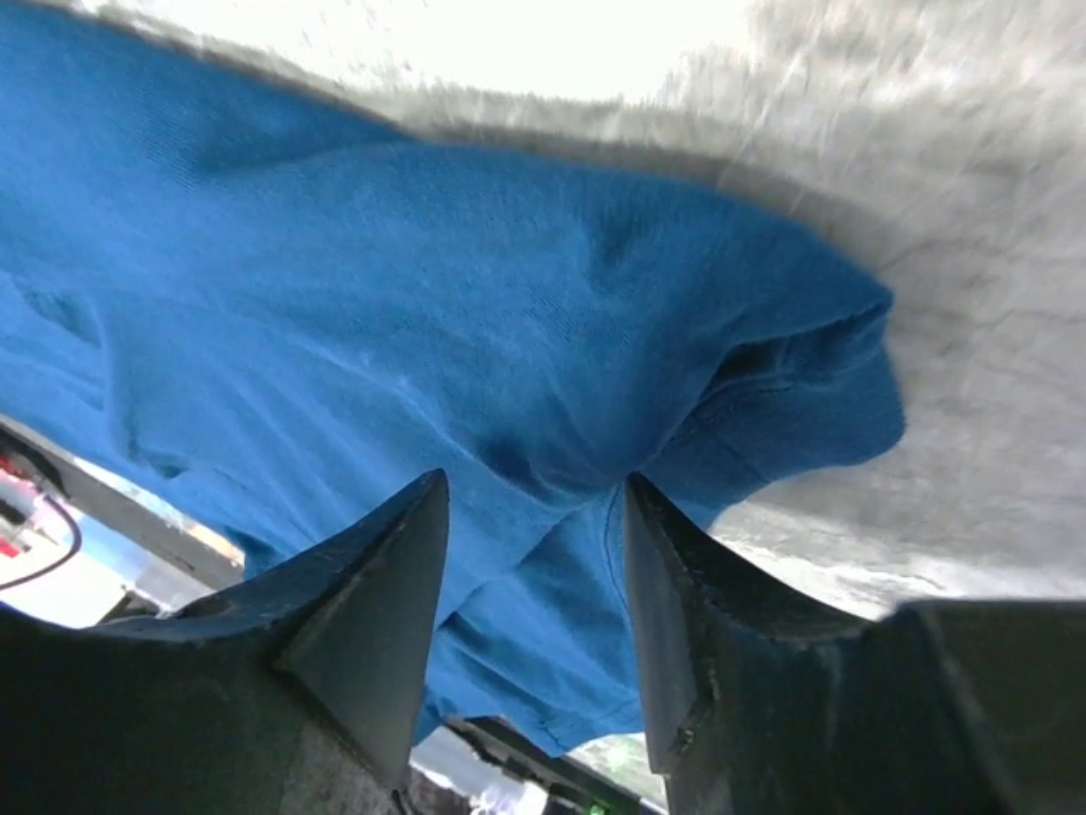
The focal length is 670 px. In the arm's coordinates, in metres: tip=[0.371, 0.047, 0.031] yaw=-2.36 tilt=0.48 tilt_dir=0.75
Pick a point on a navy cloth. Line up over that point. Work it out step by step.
Navy cloth: pixel (280, 306)
Where the gripper would land: (546, 465)
Gap right in the picture ≈ -0.074 m
Gap up in the picture ≈ 0.018 m
Picture right, in the arm's axes = (cos(yaw), sin(yaw)) = (cos(-2.36), sin(-2.36)) = (-0.710, -0.704)
Picture up, in the arm's axes = (-sin(yaw), cos(yaw)) = (0.704, -0.710)
Move = gap right · picture right + gap up · picture up = -0.074 · (-0.710, -0.704) + 0.018 · (0.704, -0.710) = (0.065, 0.039) m
Target = tip + move = (0.371, 0.047) + (0.065, 0.039) = (0.436, 0.086) m
Distance to move = √(0.065² + 0.039²) = 0.076 m
Lined up to begin with (within 0.02 m)? 0.076 ≥ 0.02, so no
